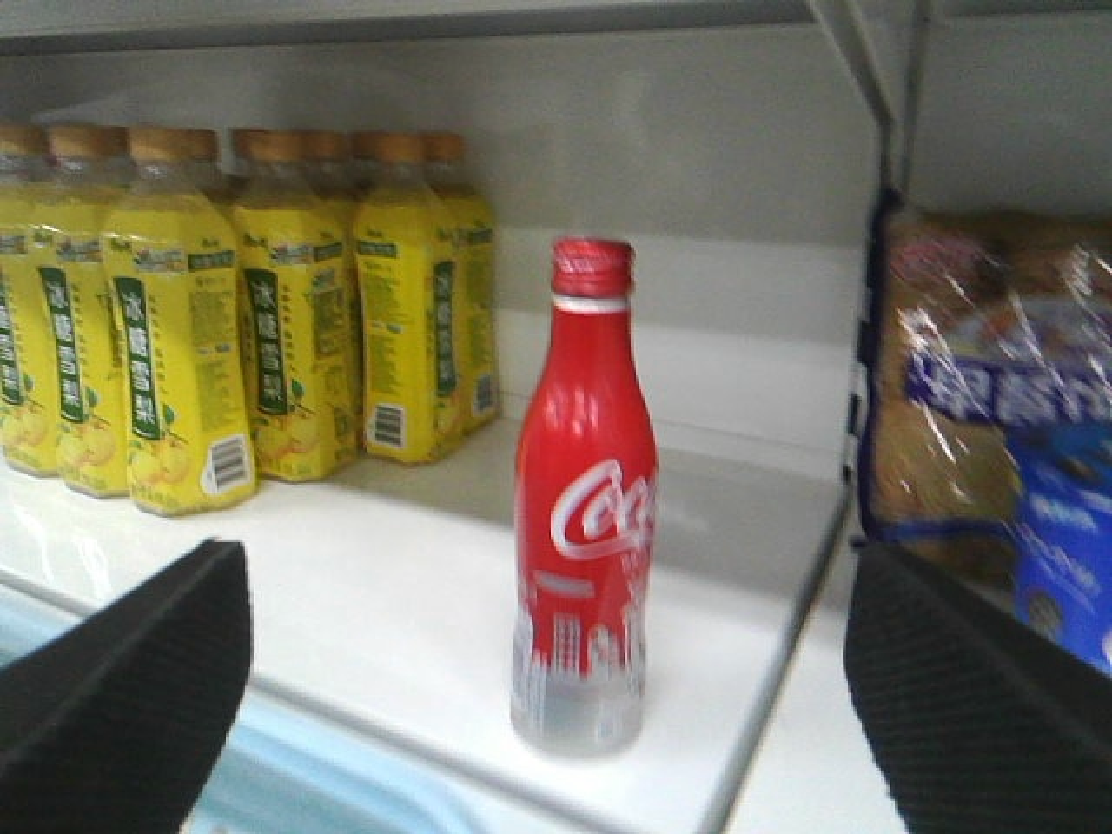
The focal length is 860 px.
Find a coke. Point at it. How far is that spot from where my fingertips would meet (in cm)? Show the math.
Where the fingertips would meet: at (559, 603), depth: about 12.0 cm
Coke: at (584, 487), depth: about 28.5 cm
Forward = object depth - fingertip depth = 28.5 - 12.0 = 16.5 cm
Right of the fingertips: about 0.9 cm
Down from the fingertips: about 0.3 cm
Straight-line distance = sqrt(forward^2 + right^2 + down^2) = sqrt(16.5^2 + 0.9^2 + 0.3^2) = 16.5 cm
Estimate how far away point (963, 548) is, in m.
0.44
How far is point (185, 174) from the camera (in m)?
0.48
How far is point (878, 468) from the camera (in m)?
0.46
